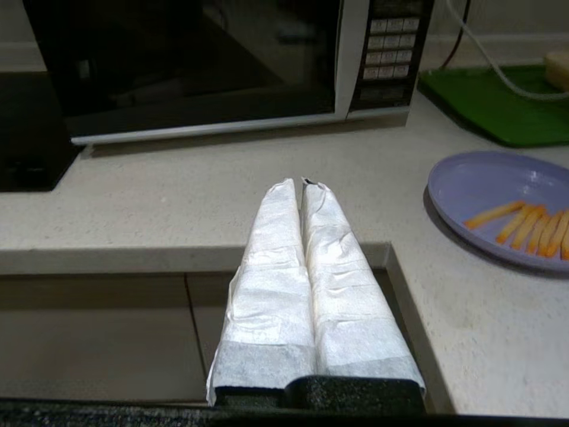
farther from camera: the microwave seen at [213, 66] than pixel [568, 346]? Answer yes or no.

Yes

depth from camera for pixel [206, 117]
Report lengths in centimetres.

51.3 cm

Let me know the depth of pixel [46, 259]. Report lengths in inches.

15.2 in

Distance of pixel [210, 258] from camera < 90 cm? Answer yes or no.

Yes

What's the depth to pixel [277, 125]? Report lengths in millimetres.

547 mm

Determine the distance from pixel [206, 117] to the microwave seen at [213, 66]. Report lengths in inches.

2.7 in

